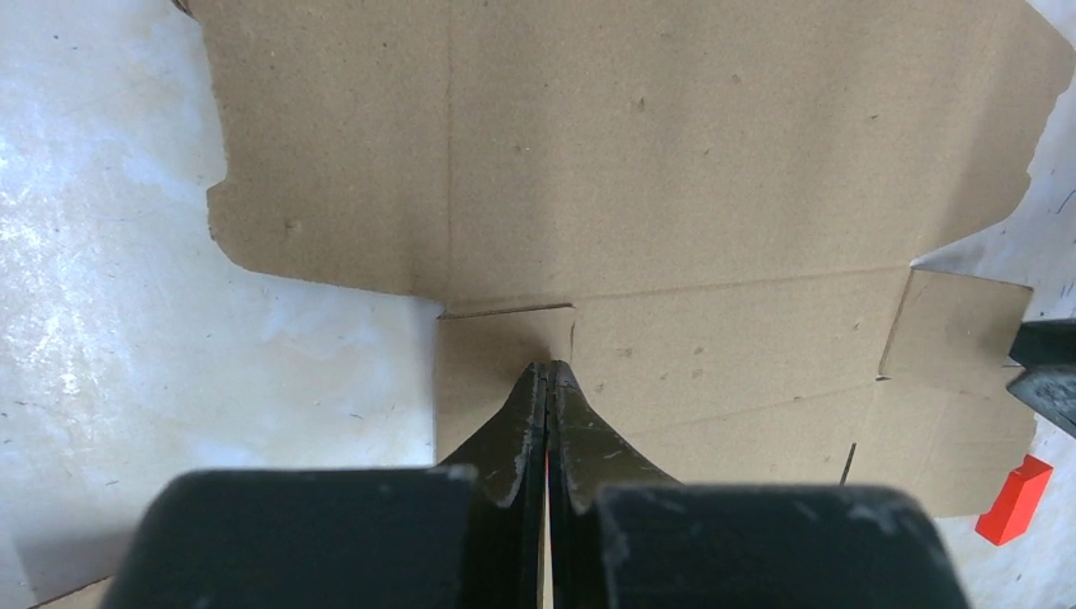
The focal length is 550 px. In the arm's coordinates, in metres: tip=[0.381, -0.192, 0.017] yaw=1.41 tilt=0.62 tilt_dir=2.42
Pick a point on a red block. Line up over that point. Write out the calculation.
Red block: at (1003, 523)
Spot straight below the gripper: (540, 367)
Offset right in the picture ≈ 0.281 m
Offset up in the picture ≈ -0.152 m
Picture right, in the arm's axes = (cos(yaw), sin(yaw)) = (cos(1.41), sin(1.41)) = (0.160, 0.987)
Picture up, in the arm's axes = (-sin(yaw), cos(yaw)) = (-0.987, 0.160)
Move = offset right × picture right + offset up × picture up = 0.281 × (0.160, 0.987) + (-0.152) × (-0.987, 0.160) = (0.195, 0.253) m
New position = tip + move = (0.381, -0.192) + (0.195, 0.253) = (0.576, 0.061) m
Distance to move = √(0.195² + 0.253²) = 0.319 m
Lined up to begin with (within 0.02 m)? 0.319 ≥ 0.02, so no
